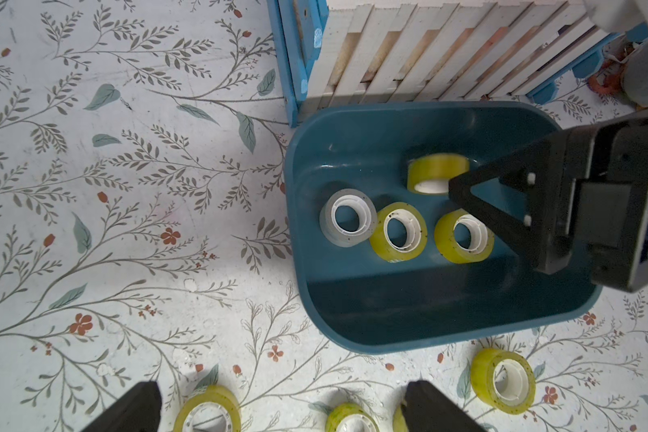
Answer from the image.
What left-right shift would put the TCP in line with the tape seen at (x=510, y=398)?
19.1 centimeters right.
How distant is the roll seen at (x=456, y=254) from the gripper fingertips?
Approximately 22.2 centimeters.
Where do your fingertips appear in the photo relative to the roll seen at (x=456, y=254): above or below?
Below.
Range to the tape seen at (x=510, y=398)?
Approximately 23.6 centimeters.
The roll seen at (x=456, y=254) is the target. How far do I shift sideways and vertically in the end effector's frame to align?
15.4 centimeters right, 3.6 centimeters down.
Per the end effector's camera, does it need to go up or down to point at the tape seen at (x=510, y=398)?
Down.
